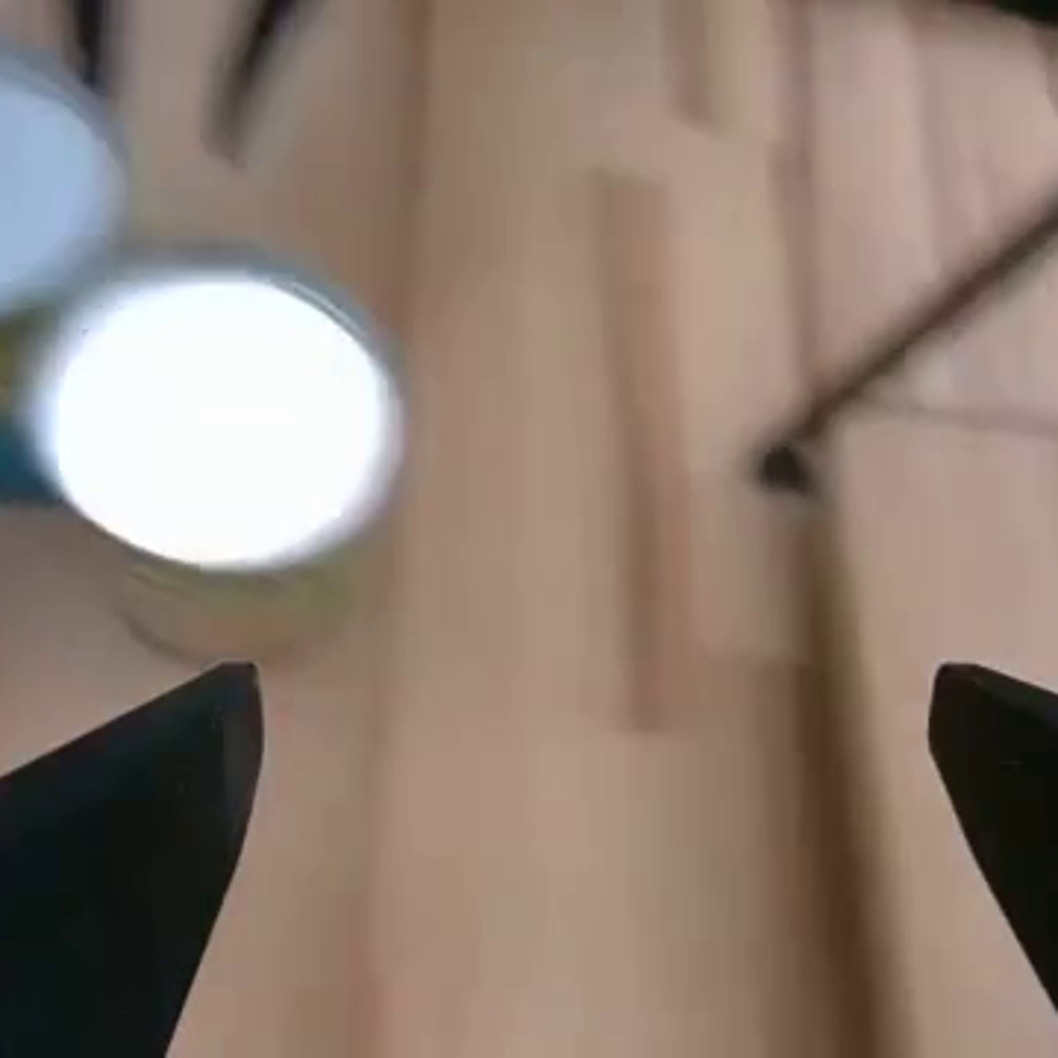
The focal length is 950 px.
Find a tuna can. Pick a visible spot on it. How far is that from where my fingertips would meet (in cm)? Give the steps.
Where the fingertips would meet: pixel (618, 695), depth ≈ 10.9 cm
Tuna can: pixel (213, 395), depth ≈ 18.3 cm
Forward = object depth - fingertip depth = 18.3 - 10.9 = 7.4 cm
Right of the fingertips ≈ -7.1 cm
Down from the fingertips ≈ -4.5 cm
Distance = √(forward² + right² + down²) = √(7.4² + (-7.1)² + (-4.5)²) = 11.2 cm
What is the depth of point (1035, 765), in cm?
8.9
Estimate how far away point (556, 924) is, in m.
0.258
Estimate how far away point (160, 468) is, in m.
0.176
